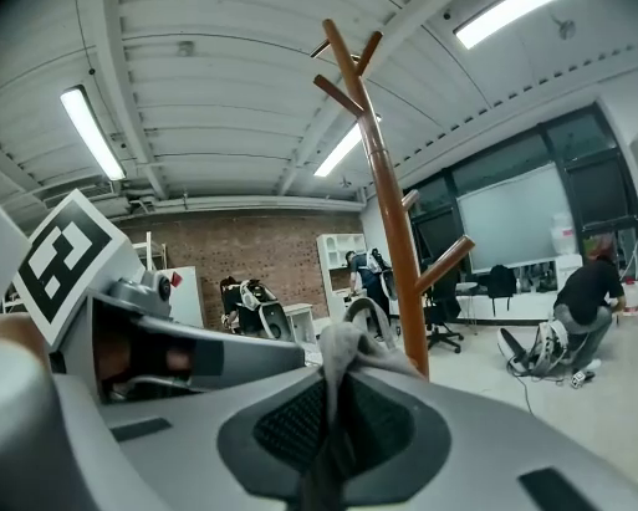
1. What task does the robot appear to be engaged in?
The robot appears to be handling a grey fabric item beside an upright stand with pegs, possibly to hang it up.
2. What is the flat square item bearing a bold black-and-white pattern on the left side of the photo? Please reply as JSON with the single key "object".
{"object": "fiducial marker"}
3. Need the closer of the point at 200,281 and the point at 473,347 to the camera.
the point at 473,347
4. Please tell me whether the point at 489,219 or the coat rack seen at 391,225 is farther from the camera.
the point at 489,219
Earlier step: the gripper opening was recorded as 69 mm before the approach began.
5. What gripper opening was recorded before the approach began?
69 mm
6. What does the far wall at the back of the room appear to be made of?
The far wall appears to be made of brick.
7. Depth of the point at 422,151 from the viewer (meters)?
2.44 m
